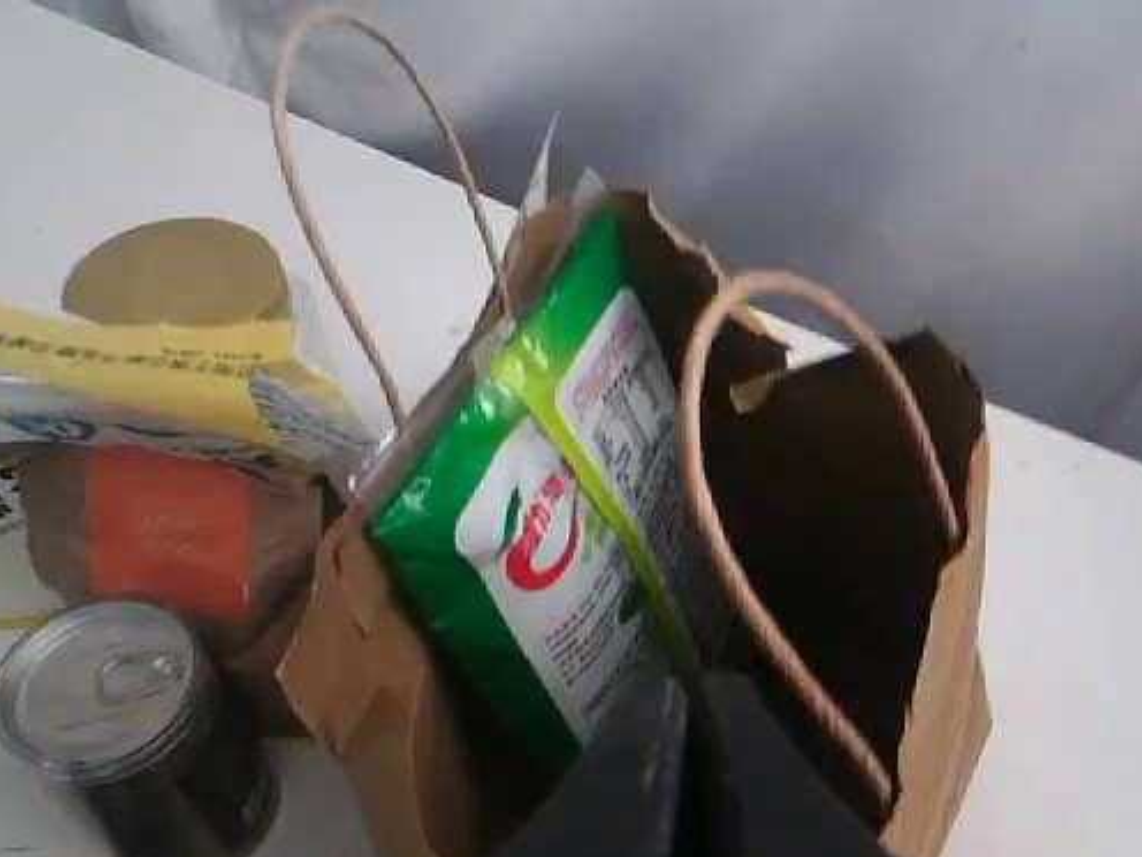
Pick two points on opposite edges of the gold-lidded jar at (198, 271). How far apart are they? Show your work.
Physical size ≈ 9.1 cm
Opposite edges: (72, 271), (284, 271)
Size in the image = 284 − 72 = 212 px
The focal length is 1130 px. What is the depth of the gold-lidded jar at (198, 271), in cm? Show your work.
Distance = focal length × physical size / size in the image = 1130 × 9.1 / 212 = 48.5 cm
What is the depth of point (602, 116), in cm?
85.8
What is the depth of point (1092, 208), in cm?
73.4
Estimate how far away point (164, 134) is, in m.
0.848
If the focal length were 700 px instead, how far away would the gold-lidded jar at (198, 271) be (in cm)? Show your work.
Distance = focal length × physical size / size in the image = 700 × 9.1 / 212 = 30.0 cm
